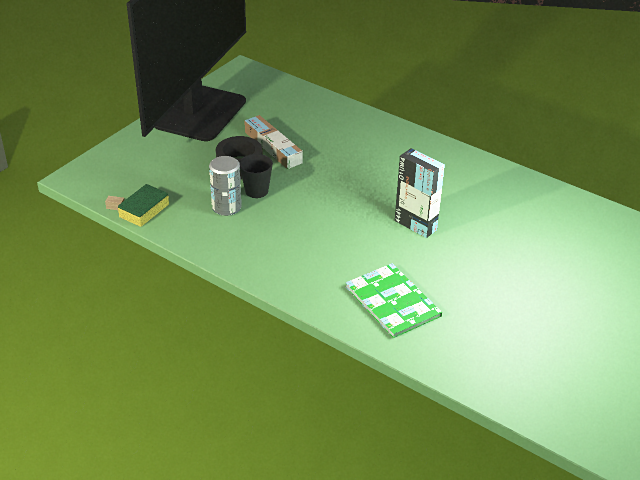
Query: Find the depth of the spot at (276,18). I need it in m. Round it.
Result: 4.4
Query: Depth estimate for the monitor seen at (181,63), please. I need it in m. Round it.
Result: 2.4
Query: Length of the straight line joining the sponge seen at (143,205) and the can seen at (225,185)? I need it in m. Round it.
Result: 0.2
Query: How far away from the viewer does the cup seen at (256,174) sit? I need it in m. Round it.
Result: 2.2
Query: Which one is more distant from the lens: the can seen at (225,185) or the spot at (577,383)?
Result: can seen at (225,185)
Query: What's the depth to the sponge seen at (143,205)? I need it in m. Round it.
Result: 2.2
